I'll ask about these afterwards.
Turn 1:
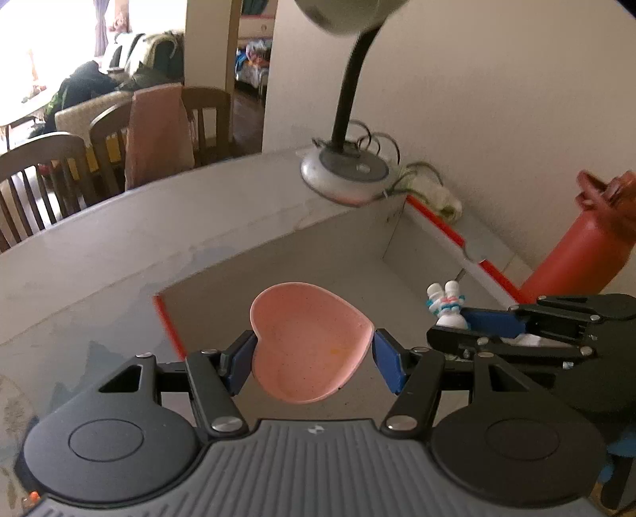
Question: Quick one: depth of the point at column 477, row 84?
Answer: 42.8 cm

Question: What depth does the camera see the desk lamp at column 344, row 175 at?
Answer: 46.4 cm

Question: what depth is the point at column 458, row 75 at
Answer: 44.9 cm

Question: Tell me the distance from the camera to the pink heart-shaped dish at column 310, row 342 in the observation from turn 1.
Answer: 14.5 cm

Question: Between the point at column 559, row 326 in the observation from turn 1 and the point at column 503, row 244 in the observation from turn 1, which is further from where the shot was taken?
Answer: The point at column 503, row 244 in the observation from turn 1

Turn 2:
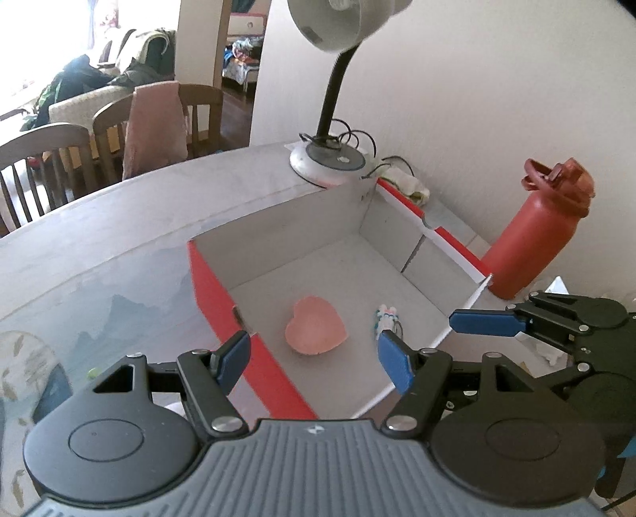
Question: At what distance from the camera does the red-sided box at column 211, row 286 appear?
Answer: 24.9 cm

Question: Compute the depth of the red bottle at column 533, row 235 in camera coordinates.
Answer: 36.3 cm

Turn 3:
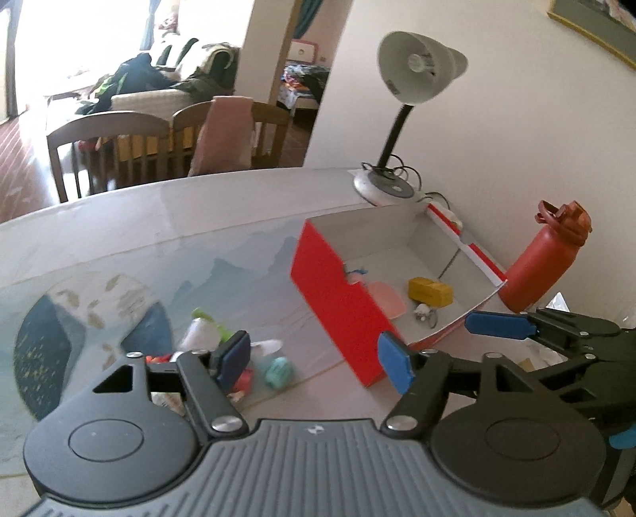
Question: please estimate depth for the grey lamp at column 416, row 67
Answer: 41.7 cm

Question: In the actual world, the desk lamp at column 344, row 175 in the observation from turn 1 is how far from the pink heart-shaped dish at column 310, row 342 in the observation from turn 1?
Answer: 37.1 cm

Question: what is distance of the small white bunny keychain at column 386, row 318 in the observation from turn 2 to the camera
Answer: 35.5 cm

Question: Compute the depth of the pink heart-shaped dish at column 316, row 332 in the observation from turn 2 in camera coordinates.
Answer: 31.9 cm

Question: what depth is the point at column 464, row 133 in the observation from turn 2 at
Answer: 54.7 cm

